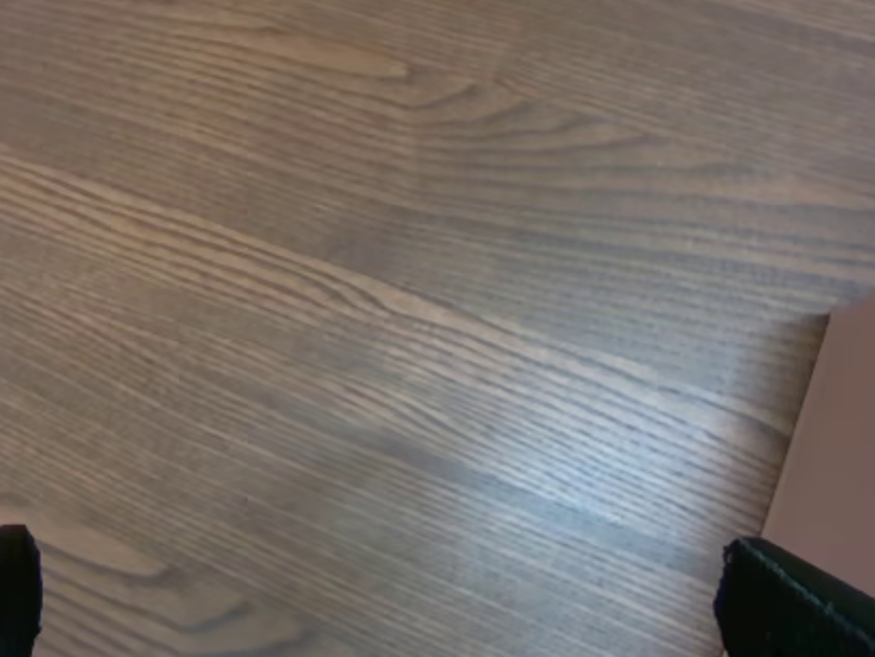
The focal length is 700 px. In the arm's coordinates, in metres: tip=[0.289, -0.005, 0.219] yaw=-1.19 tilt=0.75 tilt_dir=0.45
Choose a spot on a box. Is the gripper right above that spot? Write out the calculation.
Box: pixel (850, 508)
Where the gripper would land: (412, 538)
Gap right in the picture ≈ 0.156 m
Gap up in the picture ≈ 0.013 m
Picture right, in the arm's axes = (cos(yaw), sin(yaw)) = (cos(-1.19), sin(-1.19)) = (0.372, -0.928)
Picture up, in the arm's axes = (-sin(yaw), cos(yaw)) = (0.928, 0.372)
Move = gap right × picture right + gap up × picture up = 0.156 × (0.372, -0.928) + 0.013 × (0.928, 0.372) = (0.070, -0.140) m
Goal = tip + move = (0.289, -0.005) + (0.070, -0.140) = (0.359, -0.145) m
Distance to move = √(0.070² + (-0.140)²) = 0.157 m
Lined up (within 0.02 m)? 0.157 ≥ 0.02, so no
